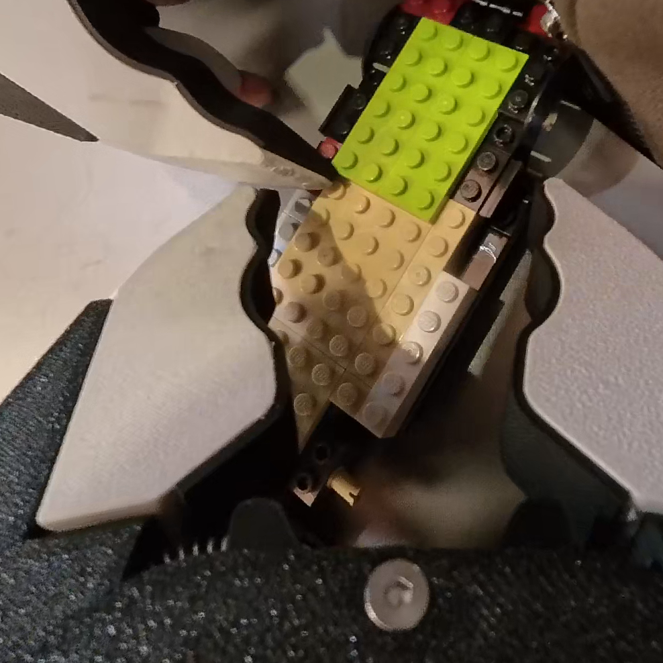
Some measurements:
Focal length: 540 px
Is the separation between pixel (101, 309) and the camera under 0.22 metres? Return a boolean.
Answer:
true
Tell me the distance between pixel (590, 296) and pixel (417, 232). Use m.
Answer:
about 0.052 metres
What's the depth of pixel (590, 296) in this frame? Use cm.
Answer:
about 8.5 centimetres
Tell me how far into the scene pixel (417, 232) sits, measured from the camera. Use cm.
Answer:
about 12.8 centimetres
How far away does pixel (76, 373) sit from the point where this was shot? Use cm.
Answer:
about 8.4 centimetres
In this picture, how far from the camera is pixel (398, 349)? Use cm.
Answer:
about 12.9 centimetres
